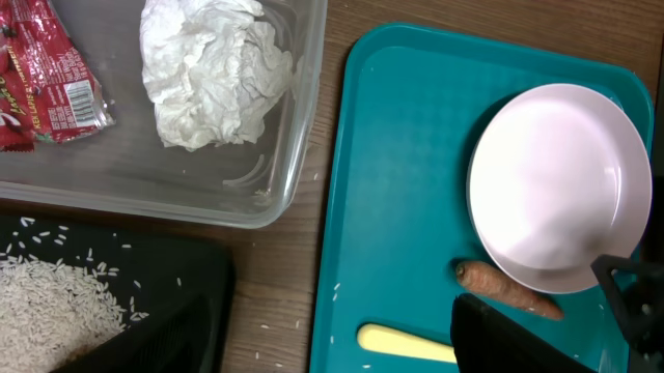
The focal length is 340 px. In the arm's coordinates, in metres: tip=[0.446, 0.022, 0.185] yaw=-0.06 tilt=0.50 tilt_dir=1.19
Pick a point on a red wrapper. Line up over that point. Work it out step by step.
Red wrapper: at (52, 103)
Where the gripper would land: (292, 231)
Error right in the picture ≈ -0.175 m
Error up in the picture ≈ 0.095 m
Picture right, in the arm's axes = (cos(yaw), sin(yaw)) = (cos(-0.06), sin(-0.06)) = (0.998, -0.060)
Picture up, in the arm's axes = (-sin(yaw), cos(yaw)) = (0.060, 0.998)
Move = error right × picture right + error up × picture up = -0.175 × (0.998, -0.060) + 0.095 × (0.060, 0.998) = (-0.169, 0.105) m
Target = tip + move = (0.446, 0.022) + (-0.169, 0.105) = (0.277, 0.127) m
Length of the move = √((-0.169)² + 0.105²) = 0.199 m
Lined up already (within 0.02 m)? 0.199 ≥ 0.02, so no
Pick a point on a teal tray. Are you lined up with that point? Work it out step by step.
Teal tray: at (432, 79)
Where the gripper would land: (292, 231)
Error right in the picture ≈ 0.120 m
Error up in the picture ≈ 0.134 m
Picture right, in the arm's axes = (cos(yaw), sin(yaw)) = (cos(-0.06), sin(-0.06)) = (0.998, -0.060)
Picture up, in the arm's axes = (-sin(yaw), cos(yaw)) = (0.060, 0.998)
Move = error right × picture right + error up × picture up = 0.120 × (0.998, -0.060) + 0.134 × (0.060, 0.998) = (0.128, 0.127) m
Target = tip + move = (0.446, 0.022) + (0.128, 0.127) = (0.574, 0.149) m
Length of the move = √(0.128² + 0.127²) = 0.180 m
Lined up (within 0.02 m)? 0.180 ≥ 0.02, so no
